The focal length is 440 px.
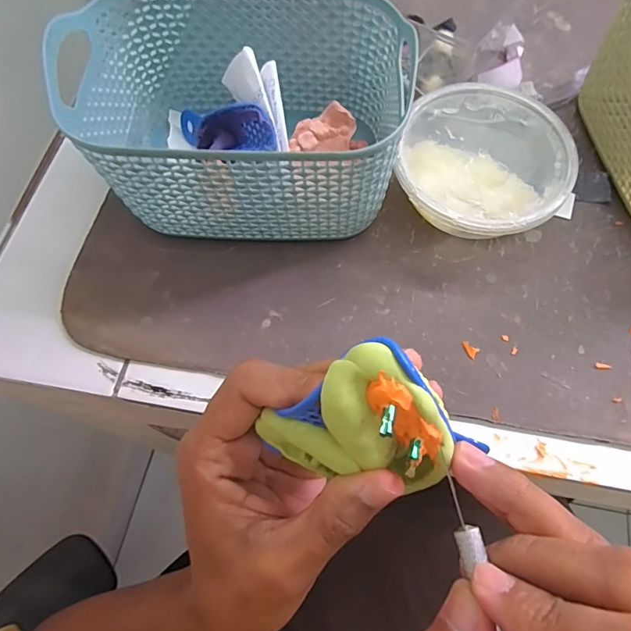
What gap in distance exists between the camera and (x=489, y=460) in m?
0.141

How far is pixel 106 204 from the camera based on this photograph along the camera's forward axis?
288mm

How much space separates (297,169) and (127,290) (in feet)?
0.425

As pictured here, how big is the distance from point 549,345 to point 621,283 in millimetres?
65

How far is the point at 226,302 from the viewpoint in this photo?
0.864 ft

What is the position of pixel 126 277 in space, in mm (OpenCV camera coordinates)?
(-112, -22, 271)

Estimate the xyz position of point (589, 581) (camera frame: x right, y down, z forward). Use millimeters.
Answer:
(72, 70, 108)

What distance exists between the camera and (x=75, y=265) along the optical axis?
27.3cm

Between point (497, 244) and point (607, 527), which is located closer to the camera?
point (497, 244)

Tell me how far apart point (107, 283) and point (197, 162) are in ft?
0.348

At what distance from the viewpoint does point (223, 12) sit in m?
0.260

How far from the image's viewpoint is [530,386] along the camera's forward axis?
235mm

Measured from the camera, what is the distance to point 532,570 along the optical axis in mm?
119

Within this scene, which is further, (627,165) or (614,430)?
(627,165)

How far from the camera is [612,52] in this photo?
26.7cm

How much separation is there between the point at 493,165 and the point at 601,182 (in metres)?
0.083

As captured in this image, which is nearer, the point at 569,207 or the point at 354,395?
the point at 354,395

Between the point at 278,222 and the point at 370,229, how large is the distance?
0.063 meters

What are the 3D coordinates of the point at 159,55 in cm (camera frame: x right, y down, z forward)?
(-9.3, -15.7, 27.9)

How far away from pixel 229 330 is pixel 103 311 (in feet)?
0.245

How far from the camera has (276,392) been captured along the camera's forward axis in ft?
0.498

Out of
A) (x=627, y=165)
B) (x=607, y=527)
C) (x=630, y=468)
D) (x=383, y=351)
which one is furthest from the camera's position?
(x=607, y=527)

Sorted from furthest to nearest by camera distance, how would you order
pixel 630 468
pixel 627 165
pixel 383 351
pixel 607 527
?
1. pixel 607 527
2. pixel 627 165
3. pixel 630 468
4. pixel 383 351
